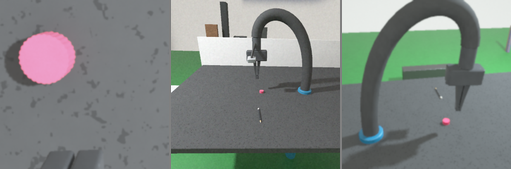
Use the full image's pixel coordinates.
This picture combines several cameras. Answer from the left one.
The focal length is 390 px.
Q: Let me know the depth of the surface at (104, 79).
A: ~23.1 cm
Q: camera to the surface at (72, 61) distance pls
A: ~22.7 cm
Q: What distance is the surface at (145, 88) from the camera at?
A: ~22.7 cm
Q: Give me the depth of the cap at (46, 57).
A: ~22.0 cm
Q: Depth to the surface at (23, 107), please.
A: ~24.5 cm
